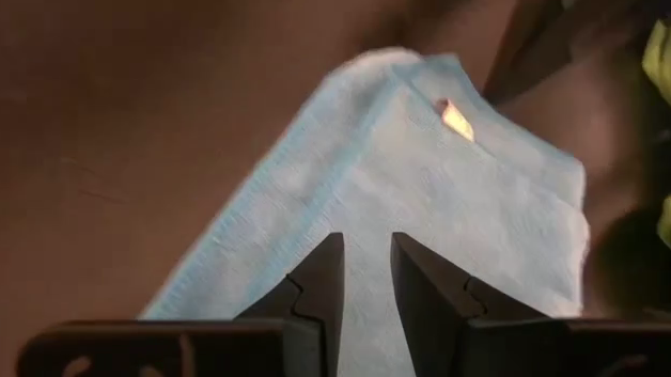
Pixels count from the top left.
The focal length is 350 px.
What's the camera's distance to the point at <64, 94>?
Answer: 13.5 centimetres.
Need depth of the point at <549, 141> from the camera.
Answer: 22.4 centimetres.
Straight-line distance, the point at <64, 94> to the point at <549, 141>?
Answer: 26.2 centimetres.
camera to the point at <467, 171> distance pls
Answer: 18.8 centimetres.
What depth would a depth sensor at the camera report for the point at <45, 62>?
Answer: 13.7 centimetres.
